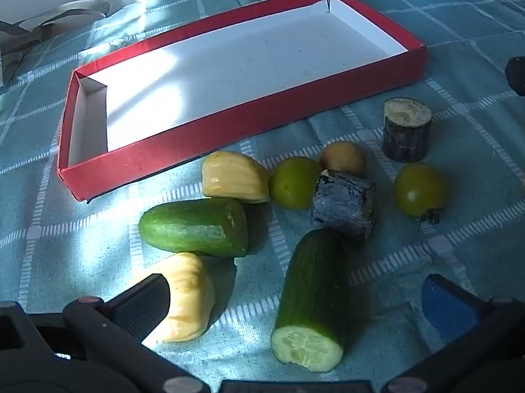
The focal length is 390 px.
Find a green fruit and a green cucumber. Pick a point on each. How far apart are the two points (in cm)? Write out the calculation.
Green fruit: pixel (292, 183), depth: about 22.3 cm
Green cucumber: pixel (212, 227), depth: about 20.5 cm
Gap in the image plane: about 5.0 cm
Depth gap = 22.3 - 20.5 = 1.8 cm
Distance = sqrt(gap in the image plane^2 + depth gap^2) = sqrt(5.0^2 + 1.8^2) = 5.3 cm
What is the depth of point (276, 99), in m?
0.276
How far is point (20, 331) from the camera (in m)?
0.067
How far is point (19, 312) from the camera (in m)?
0.075
